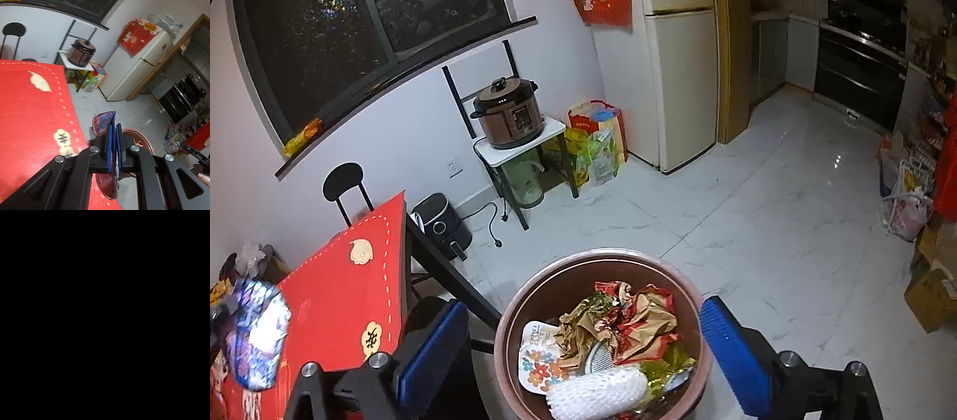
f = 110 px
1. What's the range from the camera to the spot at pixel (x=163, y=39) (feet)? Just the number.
3.5
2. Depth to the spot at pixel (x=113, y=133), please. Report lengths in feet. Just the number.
0.3
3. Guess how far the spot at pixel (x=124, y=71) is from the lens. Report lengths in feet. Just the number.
4.9
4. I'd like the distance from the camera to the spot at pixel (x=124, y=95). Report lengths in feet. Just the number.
6.4
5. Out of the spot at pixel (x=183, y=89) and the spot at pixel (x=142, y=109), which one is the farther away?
spot at pixel (x=183, y=89)
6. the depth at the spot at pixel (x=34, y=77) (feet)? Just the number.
1.2
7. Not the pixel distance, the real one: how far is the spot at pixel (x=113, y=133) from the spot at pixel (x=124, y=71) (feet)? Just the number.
4.9
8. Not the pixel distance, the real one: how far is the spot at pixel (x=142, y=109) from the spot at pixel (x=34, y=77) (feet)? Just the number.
7.4
